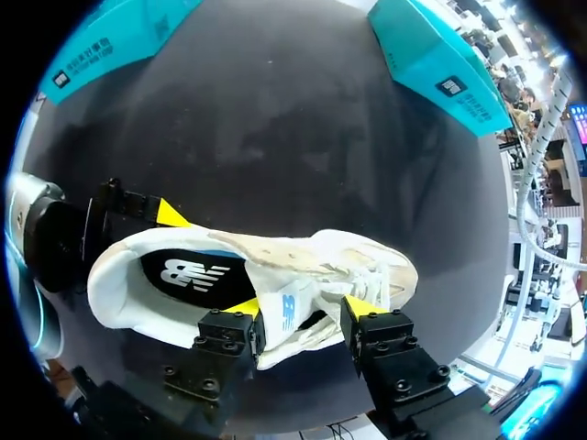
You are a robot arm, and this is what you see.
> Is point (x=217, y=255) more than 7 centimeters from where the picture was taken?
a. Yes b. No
a.
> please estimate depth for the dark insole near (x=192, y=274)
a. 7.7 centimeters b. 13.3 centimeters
b.
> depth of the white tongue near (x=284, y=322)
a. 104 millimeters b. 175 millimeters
a.
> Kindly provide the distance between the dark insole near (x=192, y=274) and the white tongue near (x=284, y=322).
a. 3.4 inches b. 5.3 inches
a.
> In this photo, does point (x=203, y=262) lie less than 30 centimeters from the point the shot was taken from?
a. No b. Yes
b.
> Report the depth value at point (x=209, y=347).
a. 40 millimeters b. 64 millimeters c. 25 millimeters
b.
